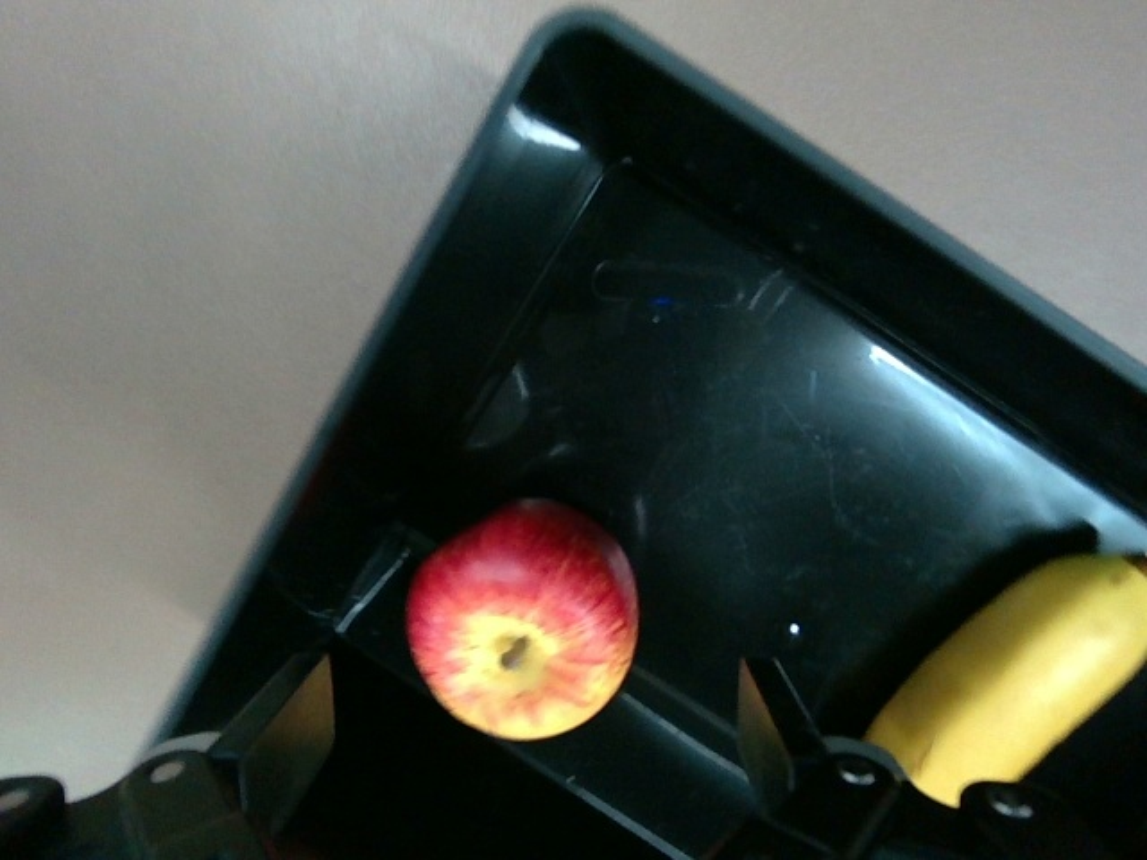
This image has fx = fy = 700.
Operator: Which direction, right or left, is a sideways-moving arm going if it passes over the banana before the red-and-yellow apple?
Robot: Left.
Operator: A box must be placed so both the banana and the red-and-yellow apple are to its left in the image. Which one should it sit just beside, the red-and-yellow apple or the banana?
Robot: The banana.
